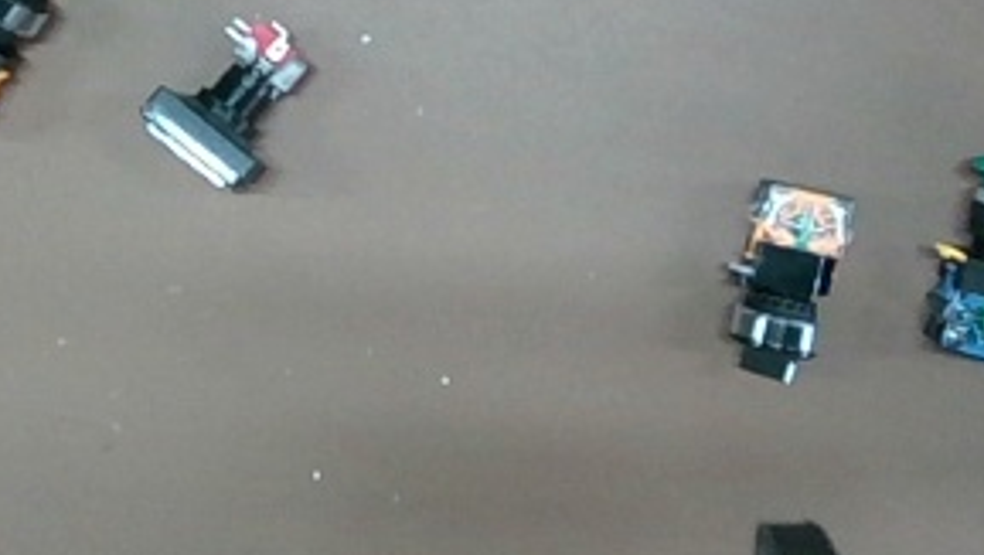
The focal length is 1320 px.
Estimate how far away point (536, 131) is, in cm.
54.3
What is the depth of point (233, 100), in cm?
52.9
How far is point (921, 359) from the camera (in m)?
0.535
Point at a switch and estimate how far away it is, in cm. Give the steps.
Position in the image: (274, 73)
Endpoints: (182, 158), (297, 52)
Size in the image = √((297 − 182)² + (158 − 52)²) = 156 px
Real size ≈ 6.2 cm
Distance from the camera = focal length × real size ÷ size in the image = 1320 × 6.2 ÷ 156 = 52.5 cm
